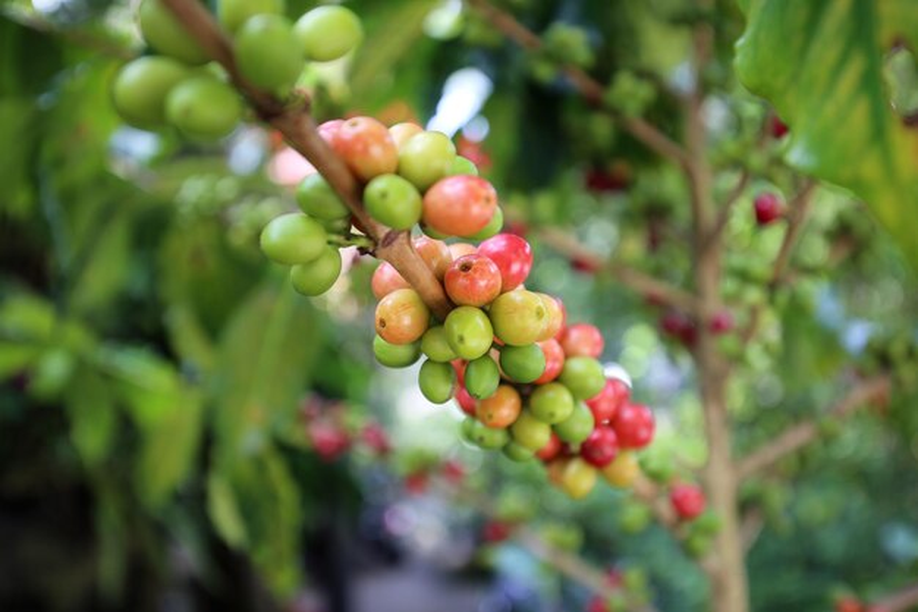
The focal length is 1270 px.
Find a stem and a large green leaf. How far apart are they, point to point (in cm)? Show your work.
Stem: pixel (619, 270), depth ~ 50.1 cm
Large green leaf: pixel (263, 369), depth ~ 56.5 cm
Offset across the image ~ 15.6 cm
Depth offset = 56.5 - 50.1 = 6.4 cm
Straight-line distance = sqrt(offset across the image**2 + depth offset**2) = sqrt(15.6**2 + 6.4**2) = 16.9 cm
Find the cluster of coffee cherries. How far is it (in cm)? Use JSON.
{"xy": [513, 363], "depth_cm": 30.0}
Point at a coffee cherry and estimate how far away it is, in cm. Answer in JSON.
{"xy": [269, 53], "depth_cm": 25.2}
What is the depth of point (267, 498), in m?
0.66
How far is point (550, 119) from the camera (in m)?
0.53
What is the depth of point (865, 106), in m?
0.31
